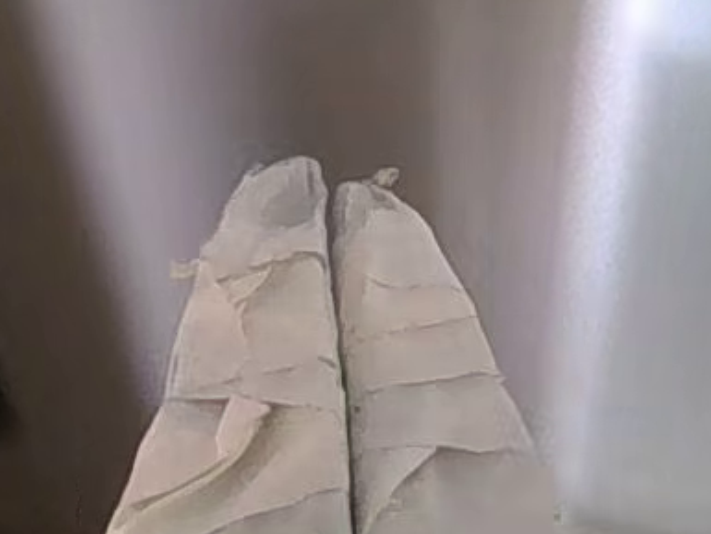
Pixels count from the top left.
How far off is pixel (104, 327) from whoever took this picture (centimetres)? Answer in a sentence. Answer: Pixel (104, 327) appears at a camera distance of 62.2 centimetres.
the depth at pixel (58, 259) (centimetres)? Answer in a sentence. Answer: Pixel (58, 259) lies at roughly 59.0 centimetres from the camera.
Pixel (58, 259) from pixel (638, 139), distance (centimetres)? Answer in a sentence. Answer: The distance separating pixel (58, 259) and pixel (638, 139) is roughly 29.3 centimetres.
From this vantage point, how far off is pixel (652, 72) (centimetres)? Answer in a sentence. Answer: Pixel (652, 72) has a depth from the camera of 57.7 centimetres.
What's the 3D distance pixel (652, 72) to pixel (104, 327) (centimetres)? Answer in a sentence. Answer: Pixel (104, 327) lies at a distance from pixel (652, 72) of about 29.9 centimetres.
